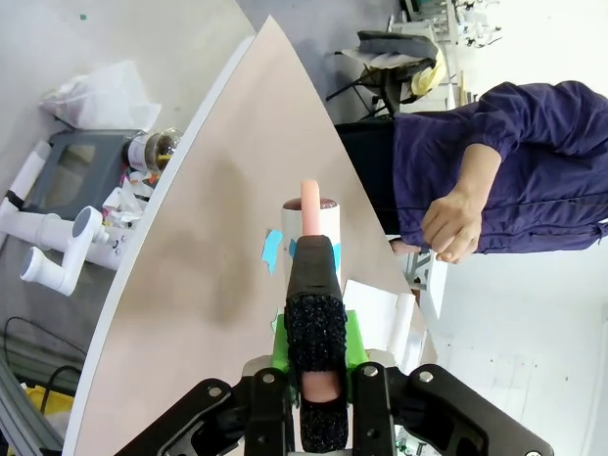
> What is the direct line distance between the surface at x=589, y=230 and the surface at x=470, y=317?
3182 mm or so.
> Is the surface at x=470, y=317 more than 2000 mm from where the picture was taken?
Yes.
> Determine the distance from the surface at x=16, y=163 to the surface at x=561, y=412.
That's roughly 4115 mm.
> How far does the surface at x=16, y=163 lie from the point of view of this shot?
Maybe 680 mm.
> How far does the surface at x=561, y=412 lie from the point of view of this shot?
Depth: 2406 mm.
